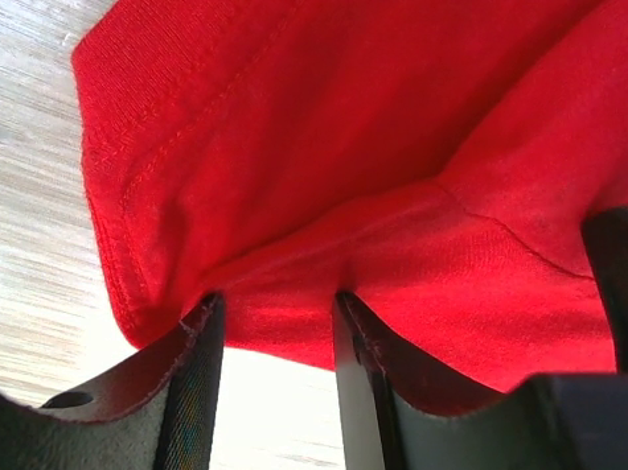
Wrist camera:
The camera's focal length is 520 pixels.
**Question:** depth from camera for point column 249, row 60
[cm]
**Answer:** 10.1

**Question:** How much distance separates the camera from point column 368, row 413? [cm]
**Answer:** 8.9

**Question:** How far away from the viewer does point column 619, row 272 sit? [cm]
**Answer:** 11.8

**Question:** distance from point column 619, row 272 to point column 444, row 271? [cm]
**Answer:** 3.9

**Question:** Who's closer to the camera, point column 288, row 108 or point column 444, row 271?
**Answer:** point column 288, row 108

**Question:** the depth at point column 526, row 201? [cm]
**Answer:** 12.2

